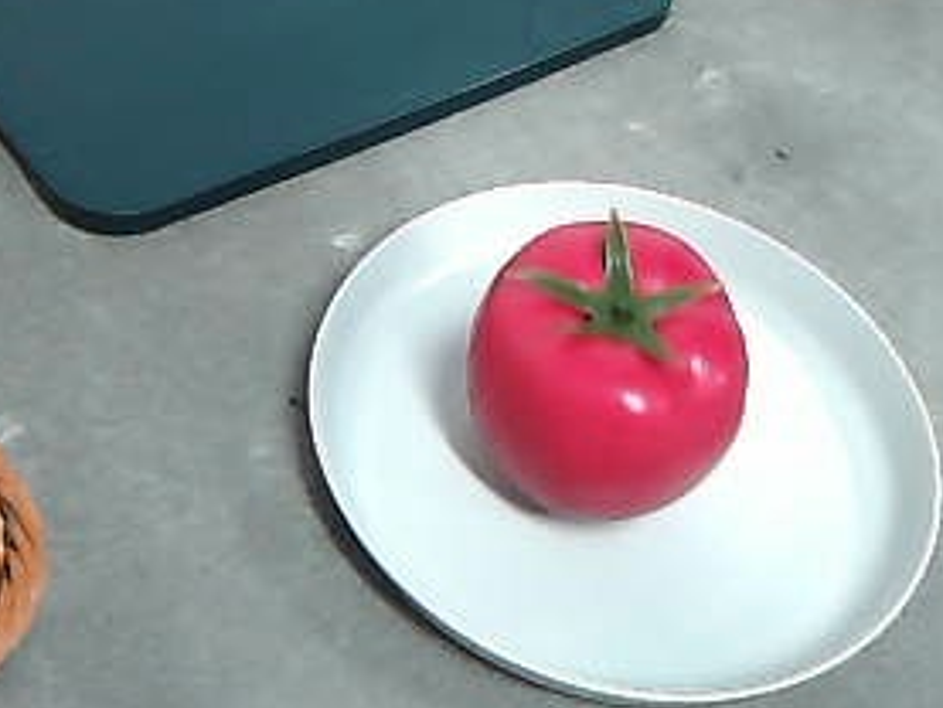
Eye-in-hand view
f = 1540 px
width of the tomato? 7.8 cm
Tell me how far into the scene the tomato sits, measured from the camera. 41.4 cm
